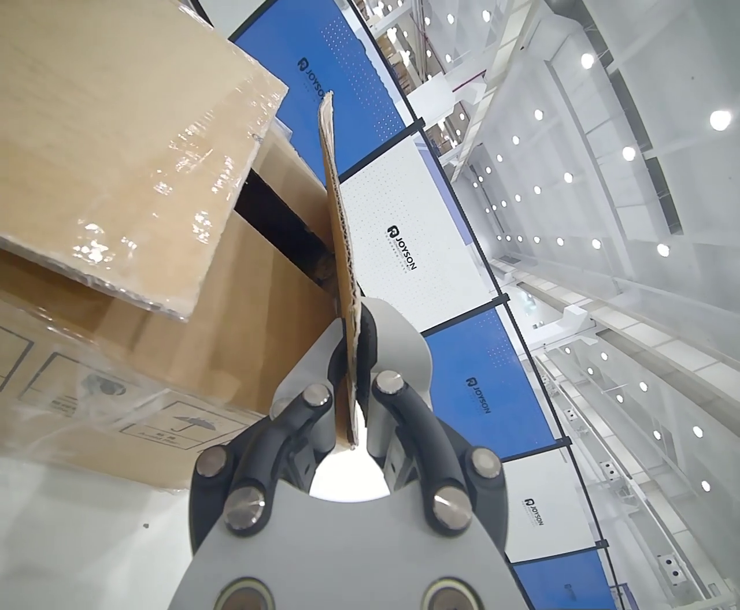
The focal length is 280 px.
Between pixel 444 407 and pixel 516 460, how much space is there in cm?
80.7

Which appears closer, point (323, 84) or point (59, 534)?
point (59, 534)

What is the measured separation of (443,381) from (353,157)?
2.14m

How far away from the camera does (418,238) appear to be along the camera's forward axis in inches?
91.92

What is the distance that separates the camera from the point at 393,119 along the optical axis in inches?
82.27

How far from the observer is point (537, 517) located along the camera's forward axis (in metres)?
2.64

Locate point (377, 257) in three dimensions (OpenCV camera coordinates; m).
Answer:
(0.158, -0.441, 2.458)

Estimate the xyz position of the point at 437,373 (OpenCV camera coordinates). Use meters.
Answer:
(0.739, 0.619, 2.640)

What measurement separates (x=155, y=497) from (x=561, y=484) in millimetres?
3377

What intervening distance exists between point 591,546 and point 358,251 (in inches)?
144.47

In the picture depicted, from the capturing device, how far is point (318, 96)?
7.081ft

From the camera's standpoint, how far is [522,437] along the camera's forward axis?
2.55 metres

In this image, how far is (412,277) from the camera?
2.44m

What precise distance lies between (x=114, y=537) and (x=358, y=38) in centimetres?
284.7

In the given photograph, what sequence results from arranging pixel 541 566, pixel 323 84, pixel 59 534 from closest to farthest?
1. pixel 59 534
2. pixel 323 84
3. pixel 541 566

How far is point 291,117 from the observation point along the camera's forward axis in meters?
2.27

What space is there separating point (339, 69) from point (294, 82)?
39.4cm

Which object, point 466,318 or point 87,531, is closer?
point 87,531

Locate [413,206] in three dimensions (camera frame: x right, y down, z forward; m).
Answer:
(0.445, -0.835, 2.269)

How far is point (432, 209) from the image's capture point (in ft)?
7.36

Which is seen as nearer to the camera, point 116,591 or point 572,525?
point 116,591

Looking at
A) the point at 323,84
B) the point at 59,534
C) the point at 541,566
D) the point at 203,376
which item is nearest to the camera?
the point at 203,376

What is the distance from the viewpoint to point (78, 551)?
156 millimetres
